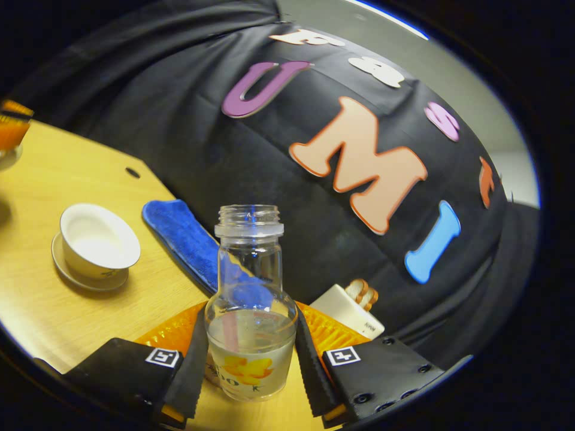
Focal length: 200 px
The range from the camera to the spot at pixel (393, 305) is 52.7 cm.
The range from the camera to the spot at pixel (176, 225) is 36.2 cm.
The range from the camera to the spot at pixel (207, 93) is 50.0 cm.
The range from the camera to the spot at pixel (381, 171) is 52.0 cm.
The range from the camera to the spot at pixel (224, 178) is 53.0 cm.
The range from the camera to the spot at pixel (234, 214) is 9.9 cm.
